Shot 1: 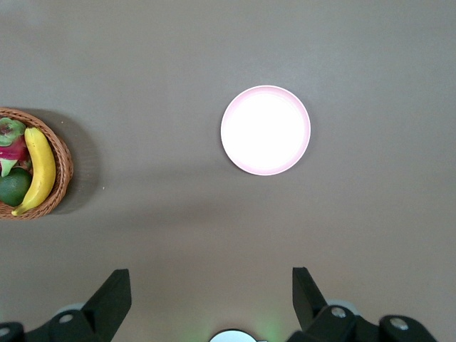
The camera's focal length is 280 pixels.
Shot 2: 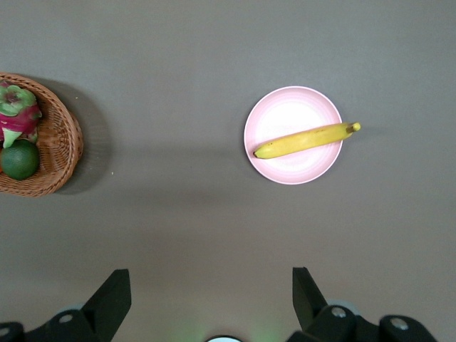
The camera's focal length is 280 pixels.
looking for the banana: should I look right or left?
right

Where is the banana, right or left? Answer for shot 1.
left

